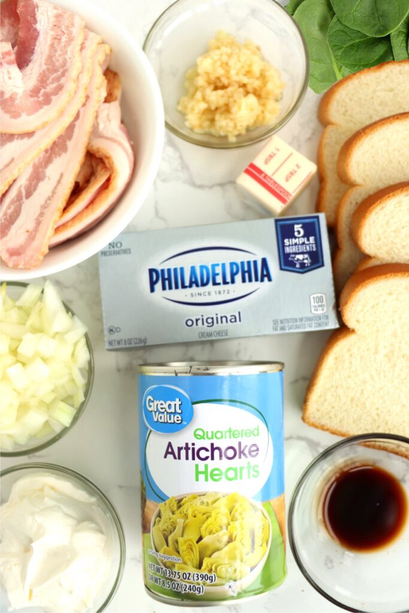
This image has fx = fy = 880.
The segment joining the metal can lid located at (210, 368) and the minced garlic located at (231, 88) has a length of 158 mm.
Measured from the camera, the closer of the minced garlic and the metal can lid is the metal can lid.
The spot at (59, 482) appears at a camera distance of 464 mm.
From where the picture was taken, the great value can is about 411 mm away.
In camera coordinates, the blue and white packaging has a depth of 471 mm.
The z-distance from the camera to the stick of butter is 468 mm.
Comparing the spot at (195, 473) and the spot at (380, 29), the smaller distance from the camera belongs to the spot at (195, 473).
